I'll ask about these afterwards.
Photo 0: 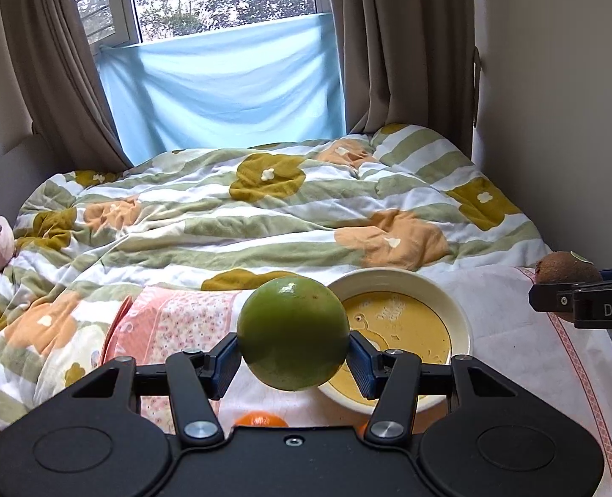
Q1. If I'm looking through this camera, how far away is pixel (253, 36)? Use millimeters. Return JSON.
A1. {"value_mm": 1192}

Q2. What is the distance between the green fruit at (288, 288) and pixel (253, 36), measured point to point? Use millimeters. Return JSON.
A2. {"value_mm": 1474}

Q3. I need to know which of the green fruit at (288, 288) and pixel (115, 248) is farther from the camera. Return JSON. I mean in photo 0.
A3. {"value": "pixel (115, 248)"}

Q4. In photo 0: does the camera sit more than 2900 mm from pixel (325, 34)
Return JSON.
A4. {"value": false}

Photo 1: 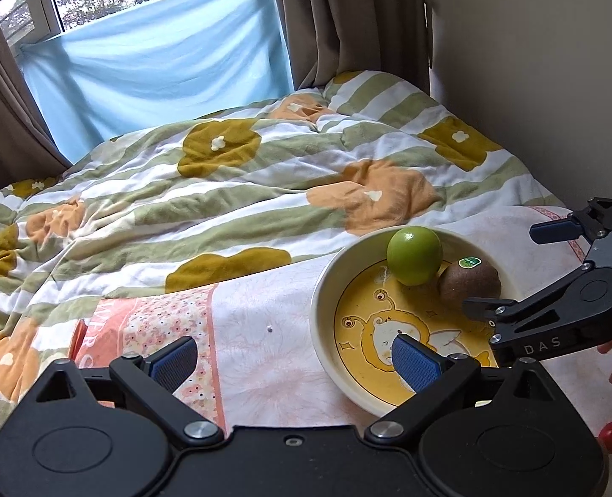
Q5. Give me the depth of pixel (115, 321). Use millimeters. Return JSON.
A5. {"value_mm": 316}

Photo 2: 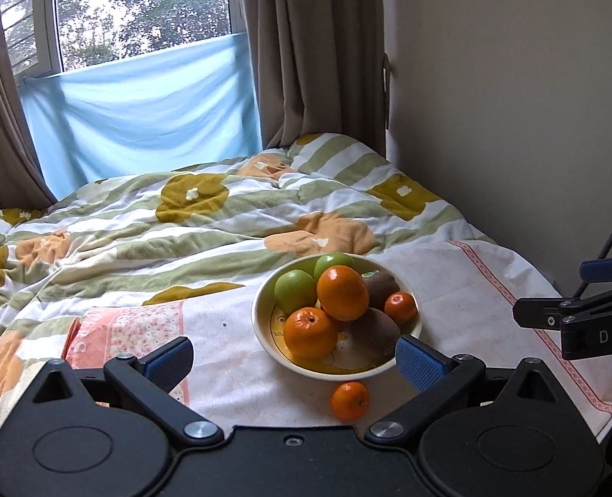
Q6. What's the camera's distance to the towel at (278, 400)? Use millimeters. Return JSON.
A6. {"value_mm": 300}

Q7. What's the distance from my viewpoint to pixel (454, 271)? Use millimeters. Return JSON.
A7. {"value_mm": 457}

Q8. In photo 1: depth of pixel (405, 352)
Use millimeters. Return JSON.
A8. {"value_mm": 124}

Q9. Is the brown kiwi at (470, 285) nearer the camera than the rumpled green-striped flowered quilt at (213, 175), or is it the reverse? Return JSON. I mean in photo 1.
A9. {"value": "brown kiwi"}

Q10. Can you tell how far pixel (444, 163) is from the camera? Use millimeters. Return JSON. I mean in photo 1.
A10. {"value_mm": 723}

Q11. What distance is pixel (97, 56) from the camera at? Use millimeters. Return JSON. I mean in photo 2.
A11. {"value_mm": 1037}

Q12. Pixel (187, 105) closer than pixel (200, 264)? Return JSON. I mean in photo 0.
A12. {"value": false}

